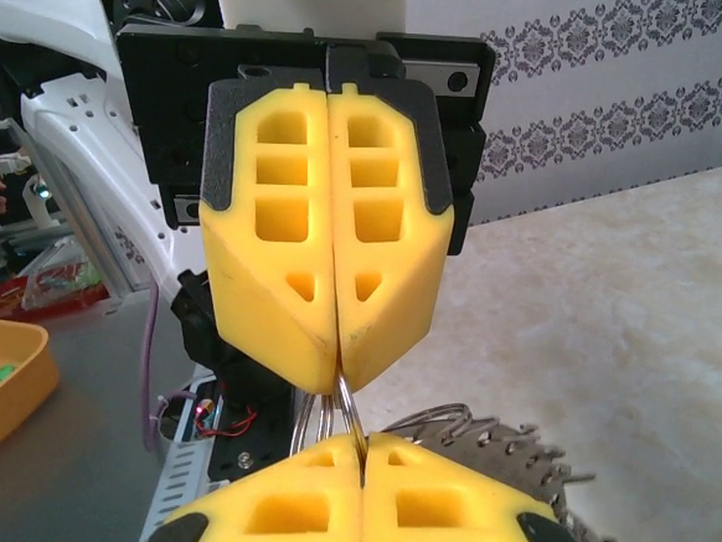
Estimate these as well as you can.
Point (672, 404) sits 0.369 m from the camera.
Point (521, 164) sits 0.725 m from the camera.
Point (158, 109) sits 0.130 m from the camera.
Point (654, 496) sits 0.314 m from the camera.
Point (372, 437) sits 0.088 m from the camera.
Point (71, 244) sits 0.983 m from the camera.
